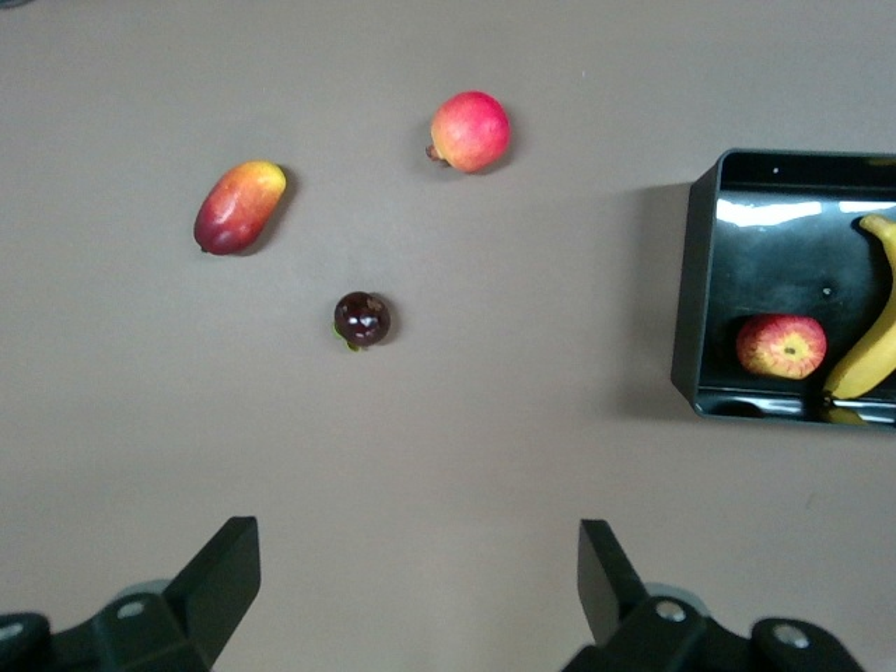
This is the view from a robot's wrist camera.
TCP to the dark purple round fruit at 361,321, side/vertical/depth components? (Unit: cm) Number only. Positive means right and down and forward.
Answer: -8.6, -4.8, 41.3
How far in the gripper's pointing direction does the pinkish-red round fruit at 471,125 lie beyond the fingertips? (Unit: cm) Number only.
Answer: 37.7
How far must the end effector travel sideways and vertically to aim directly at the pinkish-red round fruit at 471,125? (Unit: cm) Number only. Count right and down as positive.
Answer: 2.7, -23.8
